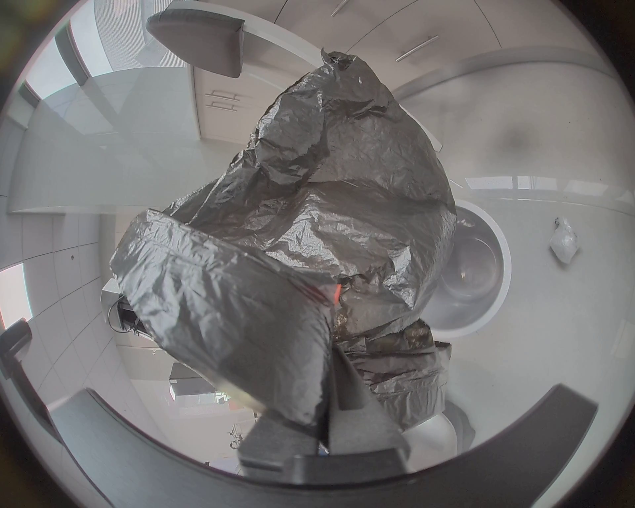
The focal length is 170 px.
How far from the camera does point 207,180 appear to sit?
0.880 meters

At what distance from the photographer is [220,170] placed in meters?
0.906

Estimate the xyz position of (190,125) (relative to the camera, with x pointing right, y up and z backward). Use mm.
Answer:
(-792, 802, -750)

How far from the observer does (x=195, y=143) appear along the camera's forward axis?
2.612 ft

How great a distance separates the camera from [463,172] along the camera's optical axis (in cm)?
36.8

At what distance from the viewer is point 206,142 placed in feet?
2.720

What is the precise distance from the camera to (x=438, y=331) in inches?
9.06

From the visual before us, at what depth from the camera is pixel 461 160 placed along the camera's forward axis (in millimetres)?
368

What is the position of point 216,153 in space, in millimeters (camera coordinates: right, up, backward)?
(-631, 627, -877)

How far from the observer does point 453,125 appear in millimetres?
368

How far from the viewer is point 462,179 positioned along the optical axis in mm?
374
